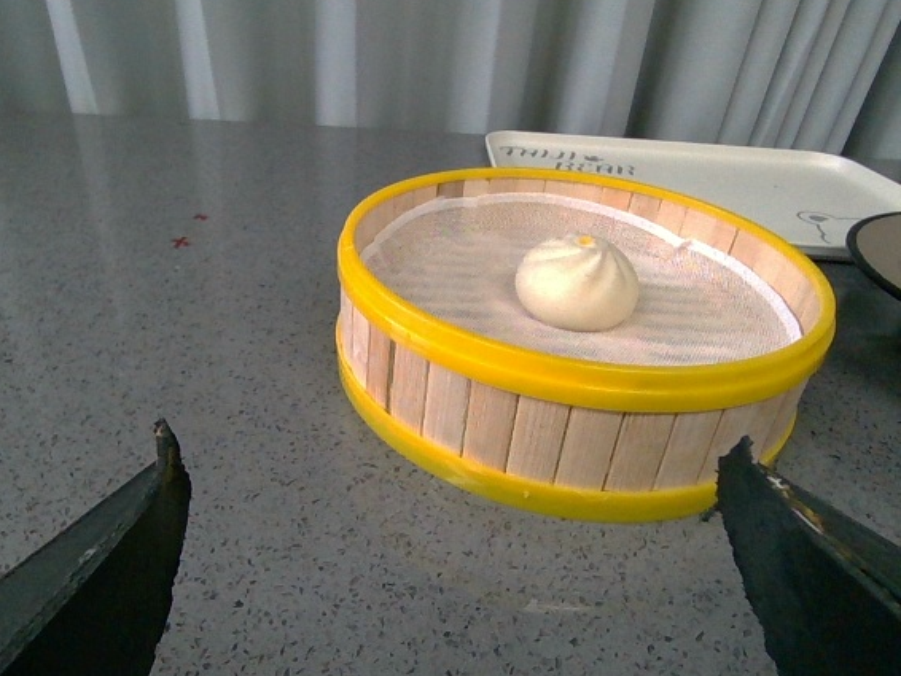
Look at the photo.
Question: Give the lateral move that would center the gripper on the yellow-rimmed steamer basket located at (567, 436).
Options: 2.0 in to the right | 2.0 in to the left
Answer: 2.0 in to the right

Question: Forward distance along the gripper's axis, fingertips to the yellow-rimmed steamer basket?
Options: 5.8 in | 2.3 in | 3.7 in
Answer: 3.7 in

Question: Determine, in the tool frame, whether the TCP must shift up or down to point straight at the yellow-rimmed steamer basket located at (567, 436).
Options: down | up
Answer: down

